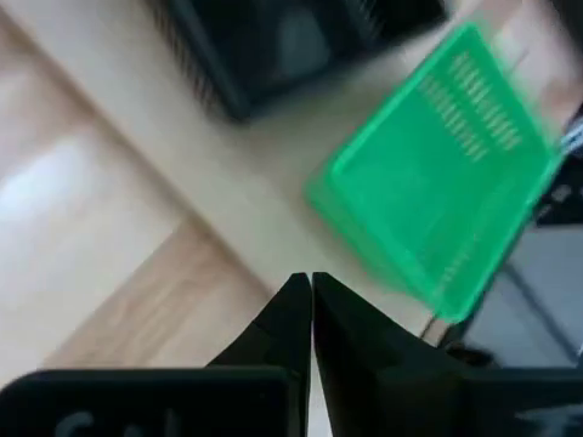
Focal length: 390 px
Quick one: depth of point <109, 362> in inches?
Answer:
9.1in
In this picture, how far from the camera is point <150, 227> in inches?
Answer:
9.7in
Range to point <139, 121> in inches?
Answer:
8.5in
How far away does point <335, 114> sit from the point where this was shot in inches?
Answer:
11.0in
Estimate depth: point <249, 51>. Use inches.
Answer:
9.8in
